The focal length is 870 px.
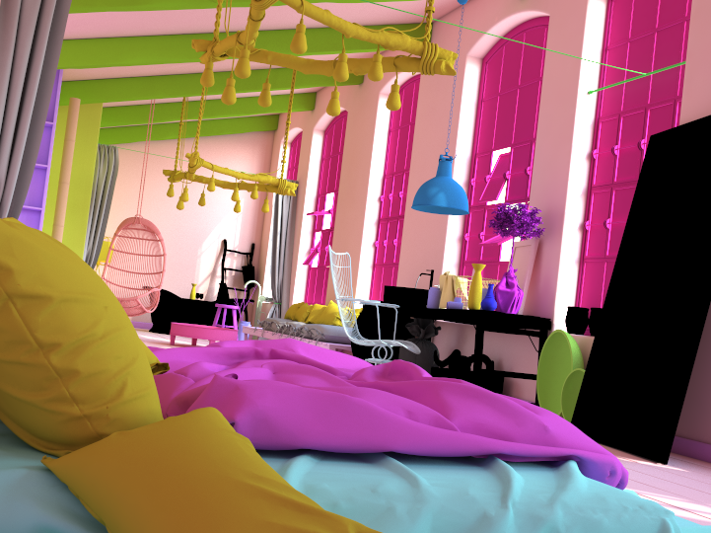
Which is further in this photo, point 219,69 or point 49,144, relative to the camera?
point 219,69

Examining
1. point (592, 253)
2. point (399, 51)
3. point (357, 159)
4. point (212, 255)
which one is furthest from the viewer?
point (212, 255)

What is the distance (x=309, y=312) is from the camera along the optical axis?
11701mm

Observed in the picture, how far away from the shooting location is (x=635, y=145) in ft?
22.7

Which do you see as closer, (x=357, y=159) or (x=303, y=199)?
(x=357, y=159)

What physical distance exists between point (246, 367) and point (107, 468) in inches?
45.4

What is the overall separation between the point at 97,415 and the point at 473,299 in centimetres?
548

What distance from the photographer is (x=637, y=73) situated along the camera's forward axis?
706 centimetres

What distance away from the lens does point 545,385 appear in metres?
6.96

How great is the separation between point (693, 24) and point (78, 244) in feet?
26.9

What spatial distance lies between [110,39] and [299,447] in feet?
24.3

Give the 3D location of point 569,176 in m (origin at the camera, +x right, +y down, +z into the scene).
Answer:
(1.77, -0.75, 7.36)

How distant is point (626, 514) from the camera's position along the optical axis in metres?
2.50

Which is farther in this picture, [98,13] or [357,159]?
[357,159]

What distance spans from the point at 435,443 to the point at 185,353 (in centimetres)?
116

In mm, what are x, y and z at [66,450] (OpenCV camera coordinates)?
(-697, 444, 2071)

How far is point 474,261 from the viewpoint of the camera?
901cm

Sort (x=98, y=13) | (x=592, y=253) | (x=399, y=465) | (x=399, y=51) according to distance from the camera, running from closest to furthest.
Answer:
1. (x=399, y=465)
2. (x=592, y=253)
3. (x=98, y=13)
4. (x=399, y=51)

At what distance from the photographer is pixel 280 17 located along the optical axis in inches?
355

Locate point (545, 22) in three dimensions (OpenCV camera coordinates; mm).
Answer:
(1785, -2295, 8361)

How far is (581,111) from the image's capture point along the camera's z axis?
740 centimetres

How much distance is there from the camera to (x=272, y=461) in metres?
2.36

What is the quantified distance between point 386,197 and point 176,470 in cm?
968
